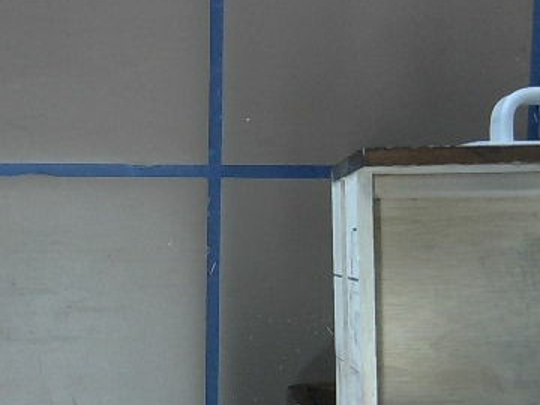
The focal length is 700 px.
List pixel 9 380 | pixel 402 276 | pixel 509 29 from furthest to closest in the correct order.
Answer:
pixel 509 29 → pixel 9 380 → pixel 402 276

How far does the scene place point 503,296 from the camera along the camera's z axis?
416mm

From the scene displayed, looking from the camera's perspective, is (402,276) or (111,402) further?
(111,402)

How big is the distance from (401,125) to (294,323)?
16.6 cm

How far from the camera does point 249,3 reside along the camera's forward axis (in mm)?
520

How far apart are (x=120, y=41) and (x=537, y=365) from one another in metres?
0.350

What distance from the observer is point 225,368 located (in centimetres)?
51.9

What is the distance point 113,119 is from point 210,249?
0.391 feet

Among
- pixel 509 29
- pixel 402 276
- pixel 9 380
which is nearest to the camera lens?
pixel 402 276

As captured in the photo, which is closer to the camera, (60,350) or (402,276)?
(402,276)

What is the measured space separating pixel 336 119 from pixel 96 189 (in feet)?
0.603

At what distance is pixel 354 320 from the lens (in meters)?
0.410

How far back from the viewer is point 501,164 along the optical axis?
35.6cm

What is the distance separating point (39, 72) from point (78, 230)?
0.117m

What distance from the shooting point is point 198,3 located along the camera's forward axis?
0.516 m

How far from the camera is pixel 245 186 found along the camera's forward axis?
520mm

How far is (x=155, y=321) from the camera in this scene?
51.3 cm

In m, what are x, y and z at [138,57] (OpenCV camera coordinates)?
(-0.095, -0.105, 0.511)

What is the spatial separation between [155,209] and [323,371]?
175mm

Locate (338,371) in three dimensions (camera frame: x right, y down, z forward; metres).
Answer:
(0.043, 0.108, 0.448)

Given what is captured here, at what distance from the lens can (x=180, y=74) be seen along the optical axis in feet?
1.689

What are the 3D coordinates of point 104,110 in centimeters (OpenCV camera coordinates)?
(-12.1, -6.7, 50.8)

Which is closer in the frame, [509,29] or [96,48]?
[96,48]
